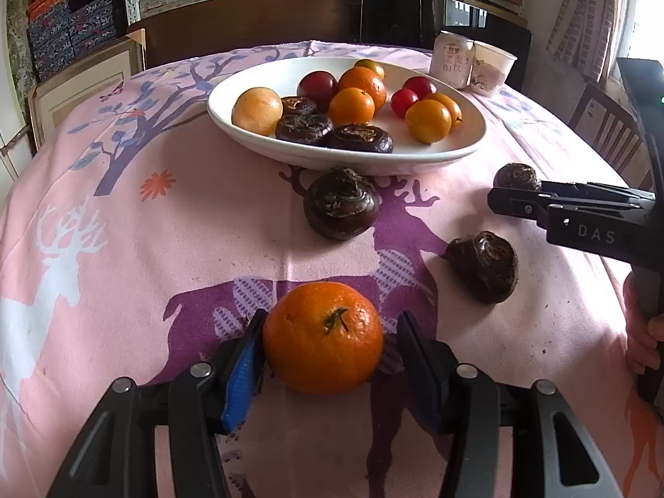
need width of the orange at 323,337
Answer in centimeters. No need to be exact.
=> 5cm.
how far away is the orange at 323,337 from the camera in this shot
Answer in centimeters. No need to be exact.
=> 9cm.
